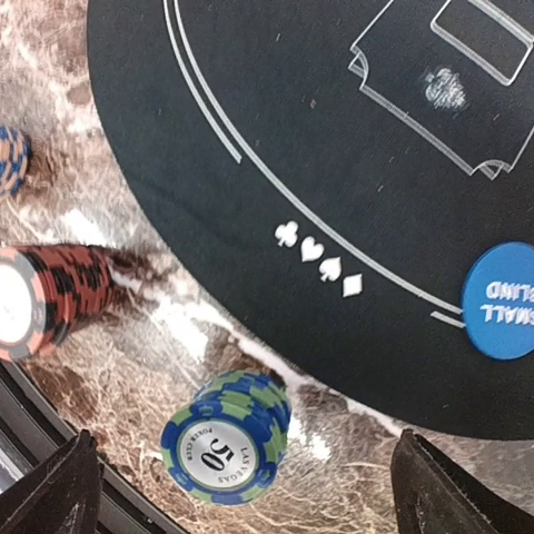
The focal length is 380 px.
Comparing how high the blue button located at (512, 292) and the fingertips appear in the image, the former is higher.
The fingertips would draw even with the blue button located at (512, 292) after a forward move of 5 cm.
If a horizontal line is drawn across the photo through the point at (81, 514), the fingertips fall above it.
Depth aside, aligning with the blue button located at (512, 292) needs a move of 11 cm to the right and 2 cm up.
